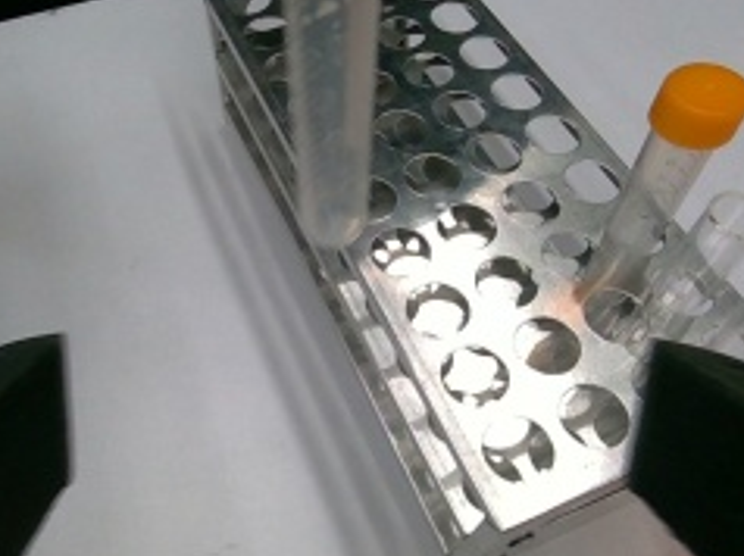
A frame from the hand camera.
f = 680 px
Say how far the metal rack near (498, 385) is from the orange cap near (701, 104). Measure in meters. 0.087 meters
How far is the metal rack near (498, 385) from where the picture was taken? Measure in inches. 7.5 inches
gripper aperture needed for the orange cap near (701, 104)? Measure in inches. 0.7 inches
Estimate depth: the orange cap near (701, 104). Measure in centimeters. 16.6 centimeters
